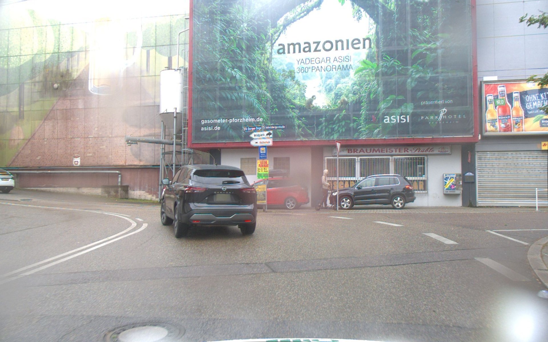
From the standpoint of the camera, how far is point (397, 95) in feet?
80.8

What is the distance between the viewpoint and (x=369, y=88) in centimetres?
2496

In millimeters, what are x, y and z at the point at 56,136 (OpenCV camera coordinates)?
(-18751, -2515, 38862)

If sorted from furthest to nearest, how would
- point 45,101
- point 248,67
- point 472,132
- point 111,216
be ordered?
point 45,101 → point 248,67 → point 472,132 → point 111,216

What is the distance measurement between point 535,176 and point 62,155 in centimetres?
3475

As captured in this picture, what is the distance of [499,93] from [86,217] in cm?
2080

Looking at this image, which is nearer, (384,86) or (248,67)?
(384,86)

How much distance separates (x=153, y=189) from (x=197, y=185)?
28.1 m

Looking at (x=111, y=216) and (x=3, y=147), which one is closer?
(x=111, y=216)

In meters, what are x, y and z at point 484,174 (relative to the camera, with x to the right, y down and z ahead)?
(11.02, 0.30, 24.61)

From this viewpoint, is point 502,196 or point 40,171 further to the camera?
point 40,171

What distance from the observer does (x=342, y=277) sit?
21.5ft

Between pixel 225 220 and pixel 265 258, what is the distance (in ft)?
6.48

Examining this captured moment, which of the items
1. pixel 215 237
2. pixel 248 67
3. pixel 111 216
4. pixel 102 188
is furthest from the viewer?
pixel 102 188

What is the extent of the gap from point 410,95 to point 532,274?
18968 mm

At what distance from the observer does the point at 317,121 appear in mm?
25449

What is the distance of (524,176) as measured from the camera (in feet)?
79.4

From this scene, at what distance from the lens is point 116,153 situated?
3756 cm

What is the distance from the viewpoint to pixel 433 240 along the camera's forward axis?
962cm

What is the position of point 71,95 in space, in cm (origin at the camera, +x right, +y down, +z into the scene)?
(-1726, -577, 3842)

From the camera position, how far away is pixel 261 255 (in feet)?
26.6

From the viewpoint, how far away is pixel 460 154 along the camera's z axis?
2482 centimetres

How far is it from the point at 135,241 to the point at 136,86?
30.0m
